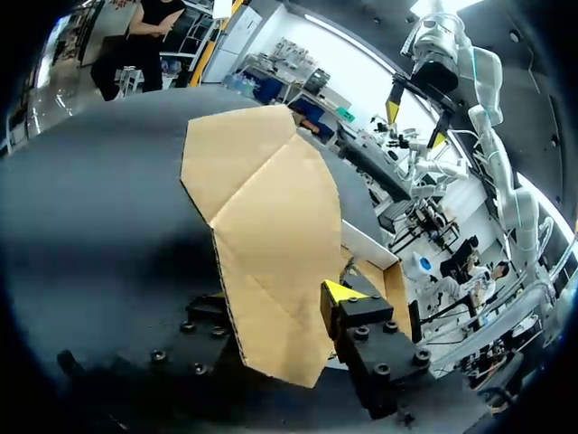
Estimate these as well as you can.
**If you measured straight from the spot at x=190, y=180 to the spot at x=153, y=278 with a ruler, what would you get?**
0.12 metres.

**Compute the depth of the spot at x=345, y=117 in camera coordinates.**
3.85 metres.

**Estimate depth: the spot at x=377, y=198.**
2.11 metres.

